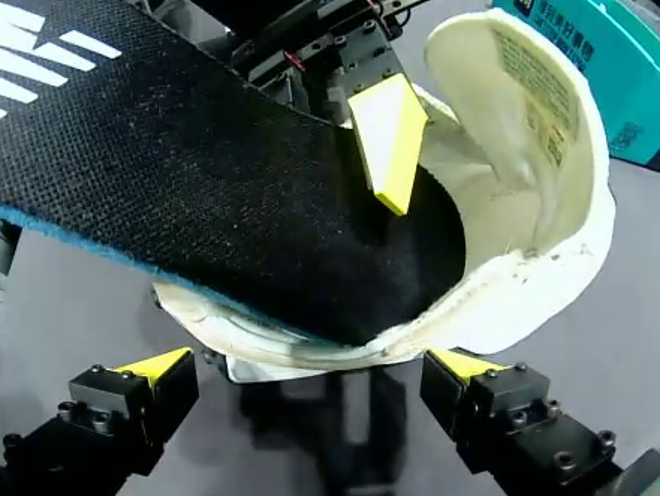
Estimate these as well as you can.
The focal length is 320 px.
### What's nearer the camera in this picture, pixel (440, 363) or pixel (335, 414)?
Pixel (440, 363).

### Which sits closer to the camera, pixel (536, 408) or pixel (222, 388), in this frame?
Pixel (536, 408).

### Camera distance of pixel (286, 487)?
146 millimetres.

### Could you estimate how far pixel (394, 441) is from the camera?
159 millimetres.

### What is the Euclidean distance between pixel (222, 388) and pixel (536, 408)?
167 millimetres.

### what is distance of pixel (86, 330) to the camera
179 millimetres.

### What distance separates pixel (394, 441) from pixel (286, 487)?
69 millimetres.

